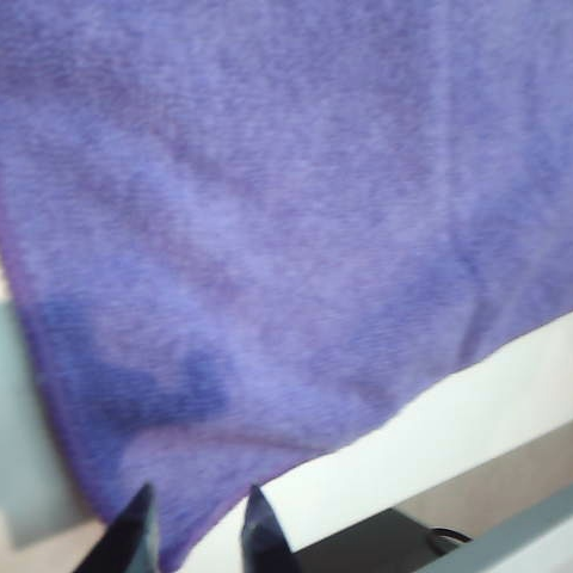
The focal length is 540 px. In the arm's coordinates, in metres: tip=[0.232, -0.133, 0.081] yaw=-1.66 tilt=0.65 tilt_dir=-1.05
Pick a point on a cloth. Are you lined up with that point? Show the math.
Cloth: at (282, 239)
Going straight down, the gripper lands at: (108, 405)
Offset right in the picture ≈ 0.051 m
Offset up in the picture ≈ 0.043 m
Picture right, in the arm's axes = (cos(yaw), sin(yaw)) = (cos(-1.66), sin(-1.66)) = (-0.089, -0.996)
Picture up, in the arm's axes = (-sin(yaw), cos(yaw)) = (0.996, -0.089)
Move = offset right × picture right + offset up × picture up = 0.051 × (-0.089, -0.996) + 0.043 × (0.996, -0.089) = (0.038, -0.055) m
New position = tip + move = (0.232, -0.133) + (0.038, -0.055) = (0.270, -0.188) m
Length of the move = √(0.038² + (-0.055)²) = 0.067 m
Lined up (within 0.02 m)? 0.067 ≥ 0.02, so no
